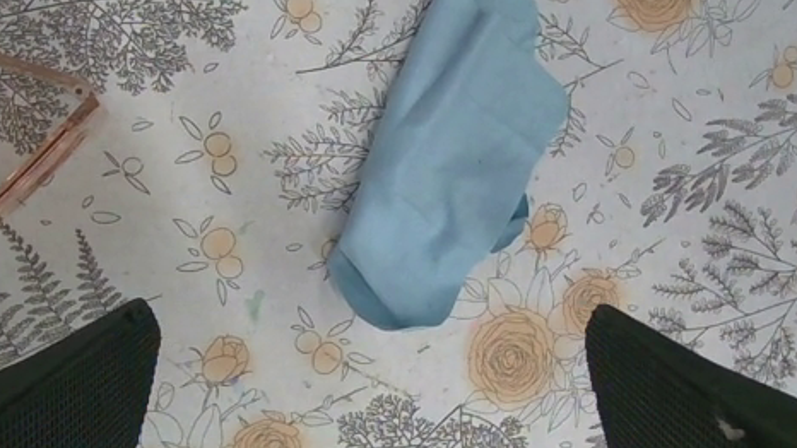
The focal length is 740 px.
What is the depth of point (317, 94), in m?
0.281
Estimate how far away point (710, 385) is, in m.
0.101
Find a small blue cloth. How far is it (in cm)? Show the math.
Position in the image: (474, 117)
Endpoints: (376, 130), (524, 188)
Apparent size = sqrt((524 - 376)^2 + (188 - 130)^2) = 159 px
Actual size ≈ 6.4 cm
Distance = focal length * actual size / apparent size = 740 * 6.4 / 159 = 29.8 cm
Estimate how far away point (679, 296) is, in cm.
32.4
